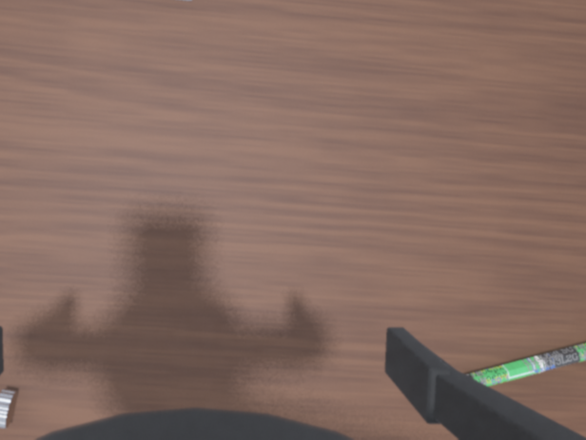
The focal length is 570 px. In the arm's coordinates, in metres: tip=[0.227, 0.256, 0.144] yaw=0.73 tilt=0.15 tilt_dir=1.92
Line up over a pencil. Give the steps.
Pencil: pixel (545, 362)
Going straight down, the gripper lands at: (181, 287)
Gap right in the image ~ 0.207 m
Gap up in the image ~ -0.042 m
Image right, in the arm's axes = (cos(yaw), sin(yaw)) = (cos(0.73), sin(0.73)) = (0.745, 0.667)
Image up, in the arm's axes = (-sin(yaw), cos(yaw)) = (-0.667, 0.745)
Move = gap right * image right + gap up * image up = 0.207 * (0.745, 0.667) + (-0.042) * (-0.667, 0.745) = (0.182, 0.107) m
Goal = tip + move = (0.227, 0.256) + (0.182, 0.107) = (0.409, 0.363) m
Distance to move = sqrt(0.182**2 + 0.107**2) = 0.211 m
Already lined up (within 0.02 m)? 0.211 >= 0.02, so no
